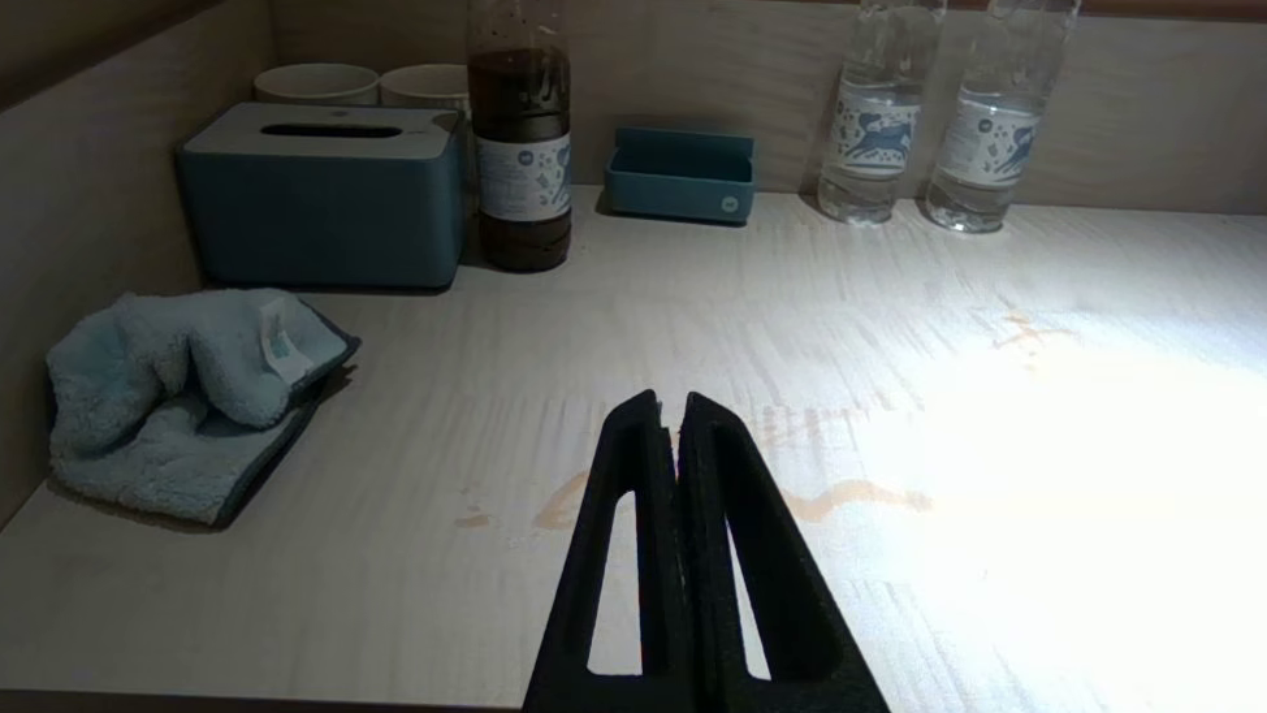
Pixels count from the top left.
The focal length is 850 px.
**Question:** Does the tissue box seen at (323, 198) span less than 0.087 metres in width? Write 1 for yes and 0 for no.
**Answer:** 0

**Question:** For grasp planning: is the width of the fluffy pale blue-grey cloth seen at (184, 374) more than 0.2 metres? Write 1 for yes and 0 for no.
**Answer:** 0

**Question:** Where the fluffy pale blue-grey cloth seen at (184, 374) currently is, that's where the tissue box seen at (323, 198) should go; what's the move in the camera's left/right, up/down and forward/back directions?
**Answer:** Left by 0.034 metres, down by 0.115 metres and back by 0.102 metres.

